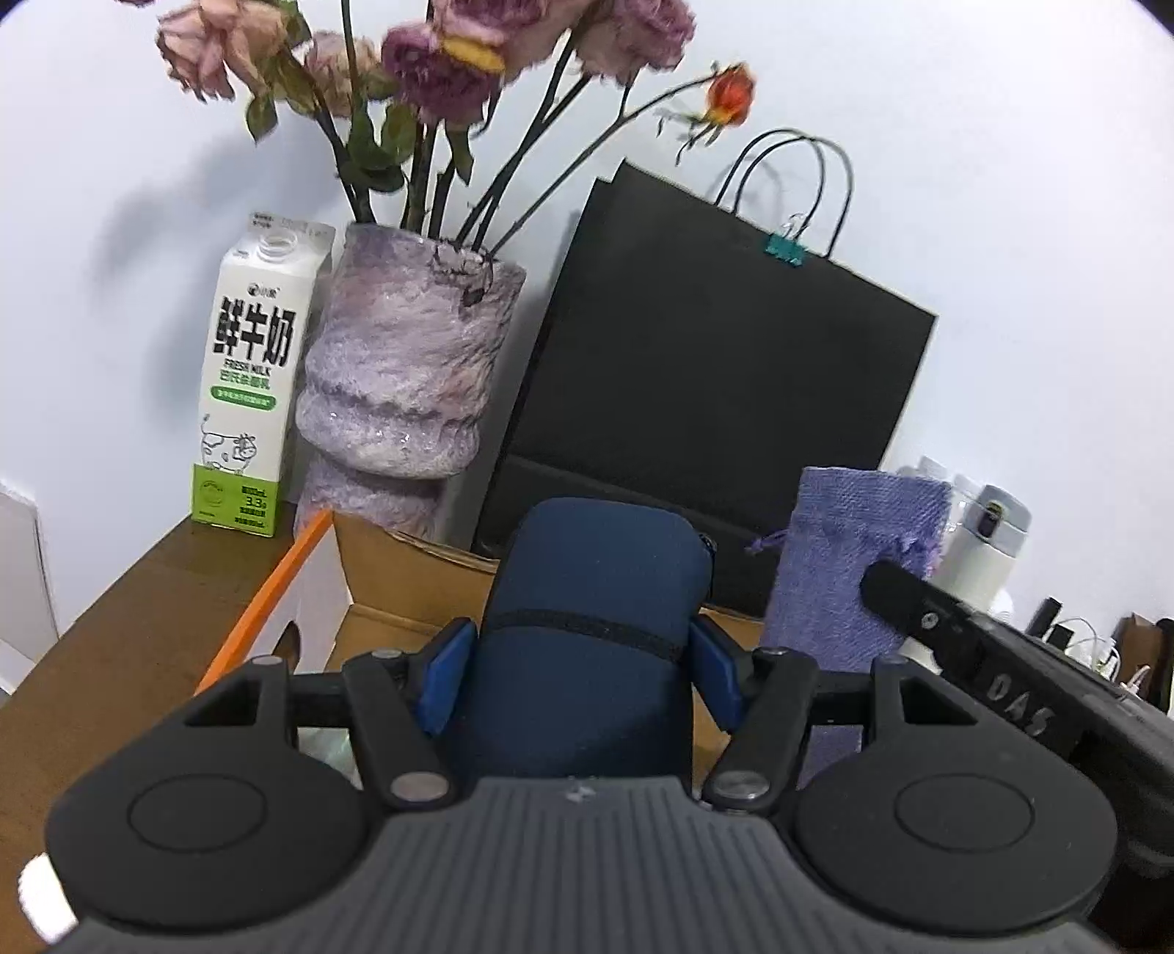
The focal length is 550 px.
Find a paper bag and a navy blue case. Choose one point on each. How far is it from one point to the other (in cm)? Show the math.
Paper bag: at (706, 411), depth ≈ 35.5 cm
Navy blue case: at (588, 645), depth ≈ 13.1 cm
Offset across the image ≈ 12.2 cm
Depth offset = 35.5 - 13.1 = 22.4 cm
Straight-line distance = sqrt(offset across the image^2 + depth offset^2) = sqrt(12.2^2 + 22.4^2) = 25.5 cm
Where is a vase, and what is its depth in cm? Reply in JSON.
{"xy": [403, 381], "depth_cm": 30.8}
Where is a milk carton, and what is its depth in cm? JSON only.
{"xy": [246, 389], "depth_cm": 32.6}
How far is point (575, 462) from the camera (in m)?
0.355
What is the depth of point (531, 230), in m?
0.399
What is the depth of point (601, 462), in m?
0.357
